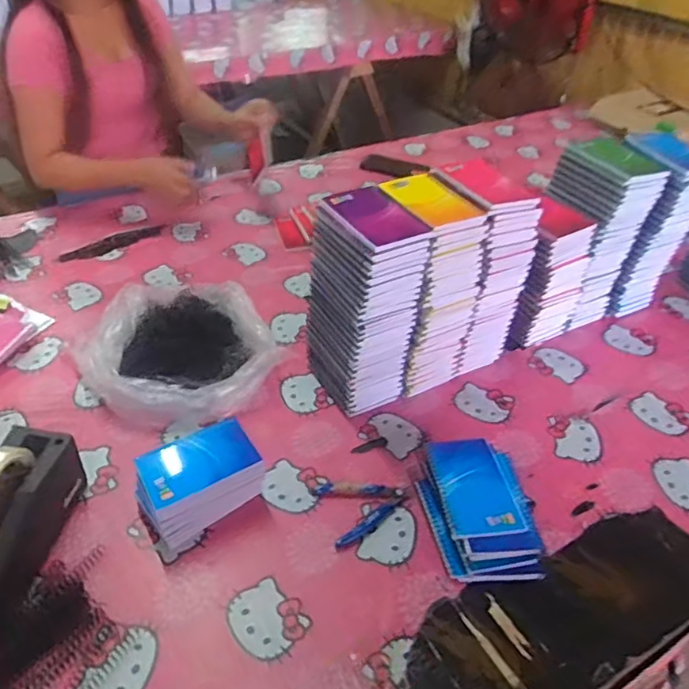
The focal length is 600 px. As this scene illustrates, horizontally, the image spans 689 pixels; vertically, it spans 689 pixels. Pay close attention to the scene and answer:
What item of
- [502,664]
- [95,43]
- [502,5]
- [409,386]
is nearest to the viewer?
[502,664]

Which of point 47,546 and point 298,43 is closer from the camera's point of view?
point 47,546

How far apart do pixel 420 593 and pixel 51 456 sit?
1.482 ft

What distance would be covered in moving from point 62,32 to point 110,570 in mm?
991

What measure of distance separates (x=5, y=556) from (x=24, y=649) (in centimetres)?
9.5

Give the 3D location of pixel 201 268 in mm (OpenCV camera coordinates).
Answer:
(-279, -147, 1147)

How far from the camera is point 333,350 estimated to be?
2.822 feet

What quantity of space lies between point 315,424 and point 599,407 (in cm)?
44.3

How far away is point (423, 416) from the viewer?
92.1 cm

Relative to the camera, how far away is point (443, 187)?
2.712ft

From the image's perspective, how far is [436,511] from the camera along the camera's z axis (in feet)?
2.47

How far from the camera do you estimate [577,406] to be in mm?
962

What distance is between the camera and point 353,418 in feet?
2.98

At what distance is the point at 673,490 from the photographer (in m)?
0.86

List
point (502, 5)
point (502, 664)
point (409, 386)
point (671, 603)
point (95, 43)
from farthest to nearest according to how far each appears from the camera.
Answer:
1. point (502, 5)
2. point (95, 43)
3. point (409, 386)
4. point (671, 603)
5. point (502, 664)

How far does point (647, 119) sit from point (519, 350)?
3.821ft

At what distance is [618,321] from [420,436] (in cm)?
53.8

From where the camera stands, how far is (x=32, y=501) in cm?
64.8

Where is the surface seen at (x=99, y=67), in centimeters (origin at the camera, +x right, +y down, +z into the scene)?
(-49.5, -55.9, 116.5)

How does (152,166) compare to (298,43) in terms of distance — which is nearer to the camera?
(152,166)

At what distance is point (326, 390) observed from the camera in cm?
93.1

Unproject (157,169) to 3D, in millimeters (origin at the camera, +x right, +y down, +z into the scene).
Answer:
(-392, -368, 1225)

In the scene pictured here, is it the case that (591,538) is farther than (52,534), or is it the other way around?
(591,538)
